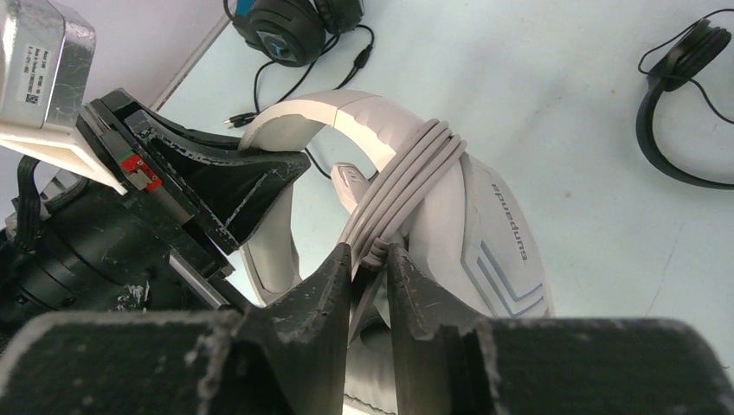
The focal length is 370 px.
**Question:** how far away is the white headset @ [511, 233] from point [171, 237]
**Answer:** 16.4 centimeters

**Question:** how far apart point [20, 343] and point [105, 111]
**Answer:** 18.4 centimeters

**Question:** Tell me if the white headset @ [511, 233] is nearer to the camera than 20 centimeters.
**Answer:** Yes

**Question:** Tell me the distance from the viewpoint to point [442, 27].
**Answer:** 49.5 centimeters

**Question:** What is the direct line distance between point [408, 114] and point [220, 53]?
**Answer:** 51.0 centimeters

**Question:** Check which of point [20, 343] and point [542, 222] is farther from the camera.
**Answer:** Point [542, 222]

